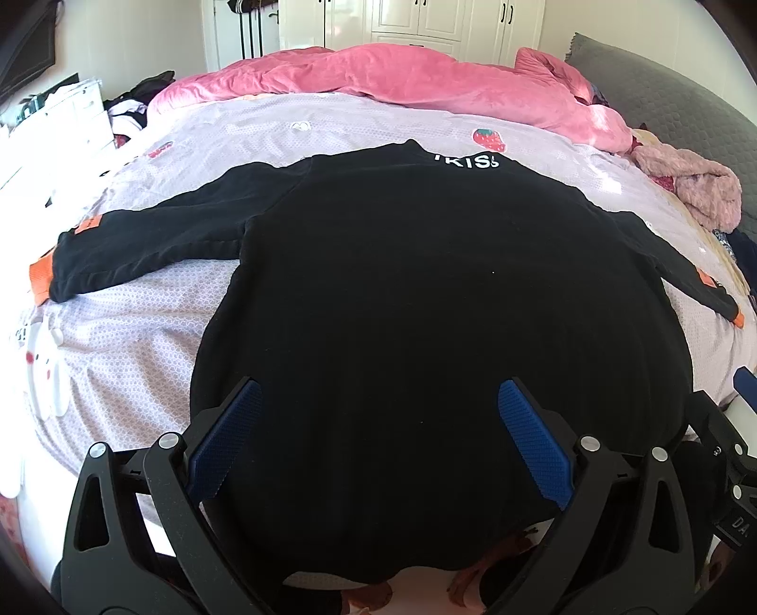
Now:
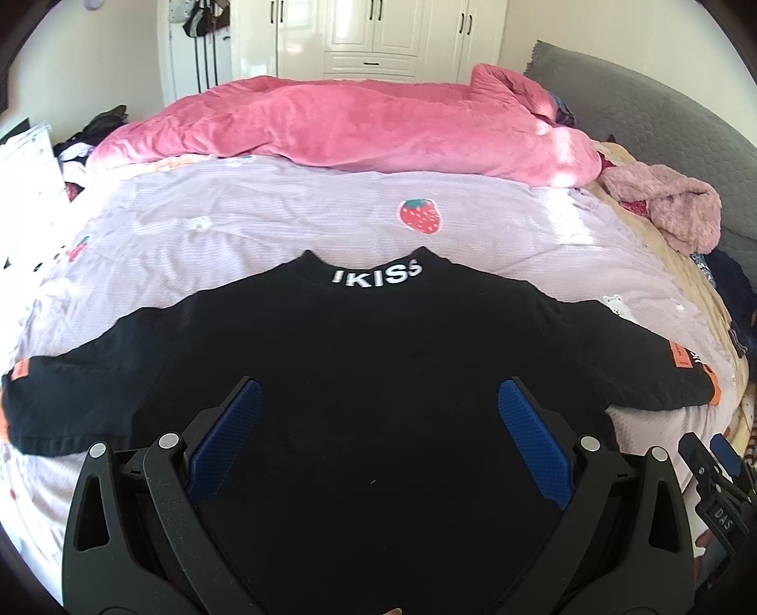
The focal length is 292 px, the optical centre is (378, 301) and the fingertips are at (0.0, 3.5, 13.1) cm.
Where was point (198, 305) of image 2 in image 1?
[315, 163]
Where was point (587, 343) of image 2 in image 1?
[626, 233]
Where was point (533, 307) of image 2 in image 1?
[584, 200]
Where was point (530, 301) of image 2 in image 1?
[579, 200]
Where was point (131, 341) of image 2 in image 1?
[245, 181]
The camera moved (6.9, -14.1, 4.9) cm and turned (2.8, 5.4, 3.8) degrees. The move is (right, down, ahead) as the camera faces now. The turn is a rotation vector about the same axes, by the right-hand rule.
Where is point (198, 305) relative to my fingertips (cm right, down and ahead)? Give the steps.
Same point in image 1: (315, 163)
Lens distortion: too large to triangulate
Depth ≈ 24.8 cm
Right of the camera ≈ -17.8 cm
Down from the camera ≈ 0.4 cm
From the fingertips = (right, down, depth) − fingertips = (-17.8, 0.4, 24.8) − (0.0, 3.5, 13.1) = (-17.8, -3.1, 11.7) cm
Would the fingertips close on that exact spot? no
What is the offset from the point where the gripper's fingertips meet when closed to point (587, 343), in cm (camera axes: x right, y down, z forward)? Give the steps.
Same point in image 1: (626, 233)
Lens distortion: too large to triangulate
Depth ≈ 25.4 cm
Right of the camera ≈ 22.7 cm
Down from the camera ≈ 4.5 cm
From the fingertips = (right, down, depth) − fingertips = (22.7, 4.5, 25.4) − (0.0, 3.5, 13.1) = (22.7, 1.0, 12.3) cm
Would the fingertips close on that exact spot? no
